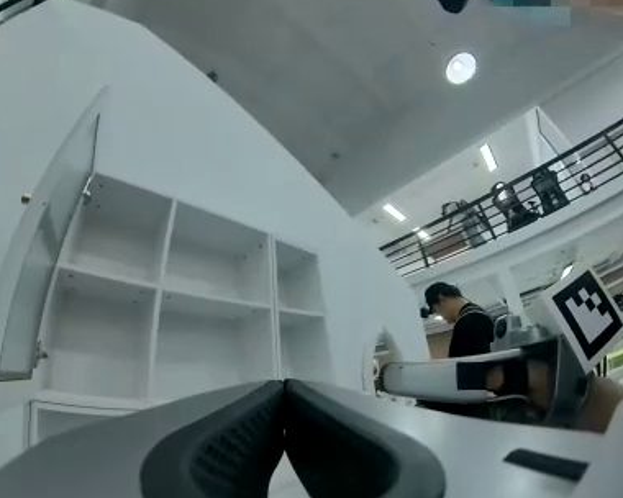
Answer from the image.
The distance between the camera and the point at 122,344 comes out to 2.1 ft.
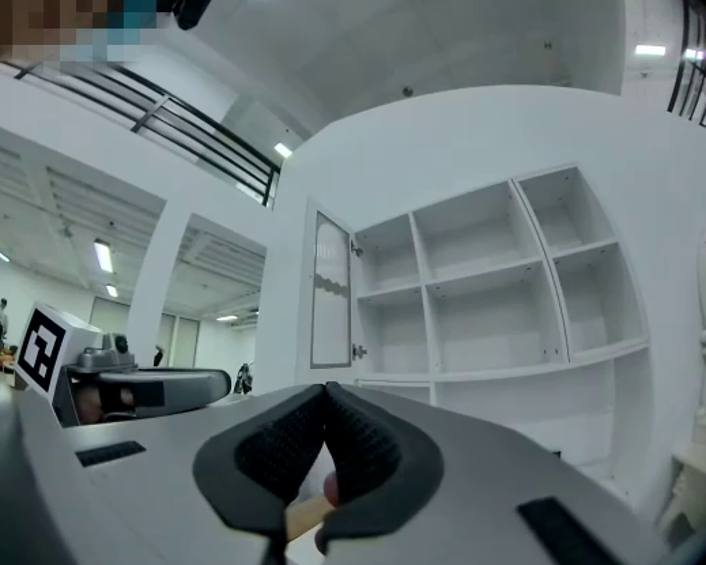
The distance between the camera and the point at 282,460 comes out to 0.2 ft.
